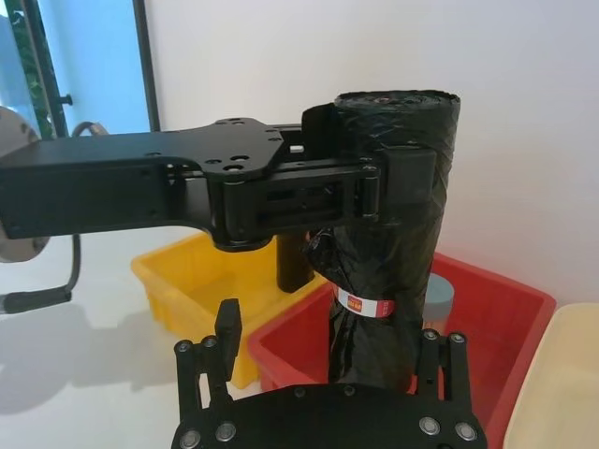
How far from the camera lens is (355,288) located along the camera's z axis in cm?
16.8

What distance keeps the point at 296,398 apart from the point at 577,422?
1.084 feet

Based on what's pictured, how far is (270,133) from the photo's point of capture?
0.505ft

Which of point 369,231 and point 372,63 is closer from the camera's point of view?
point 369,231

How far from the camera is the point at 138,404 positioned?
1.068 ft

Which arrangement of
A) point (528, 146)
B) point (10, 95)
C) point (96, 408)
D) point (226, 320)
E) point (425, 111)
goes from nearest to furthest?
point (425, 111), point (226, 320), point (96, 408), point (528, 146), point (10, 95)

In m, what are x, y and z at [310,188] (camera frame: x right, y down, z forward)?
(0.003, -0.012, 0.124)

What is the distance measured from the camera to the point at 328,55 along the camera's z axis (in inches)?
19.71

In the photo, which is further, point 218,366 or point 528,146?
point 528,146

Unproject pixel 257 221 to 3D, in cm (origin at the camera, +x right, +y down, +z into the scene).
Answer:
(-1.4, -0.1, 11.9)

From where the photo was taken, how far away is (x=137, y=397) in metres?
0.332

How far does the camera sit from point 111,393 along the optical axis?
33.4cm

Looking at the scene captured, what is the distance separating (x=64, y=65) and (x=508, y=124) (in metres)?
1.348

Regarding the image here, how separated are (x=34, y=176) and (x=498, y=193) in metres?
0.433

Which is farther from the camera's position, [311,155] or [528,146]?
[528,146]

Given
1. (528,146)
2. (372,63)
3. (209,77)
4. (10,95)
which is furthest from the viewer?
(10,95)

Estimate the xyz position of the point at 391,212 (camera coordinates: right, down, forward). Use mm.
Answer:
(34, -4, 140)

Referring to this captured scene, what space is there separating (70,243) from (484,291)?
0.561m

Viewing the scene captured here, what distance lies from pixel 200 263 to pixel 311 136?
1.063 feet

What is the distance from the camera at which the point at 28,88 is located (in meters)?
1.310

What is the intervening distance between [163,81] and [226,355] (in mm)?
777

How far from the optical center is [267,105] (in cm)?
60.6

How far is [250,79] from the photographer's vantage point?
60.9cm
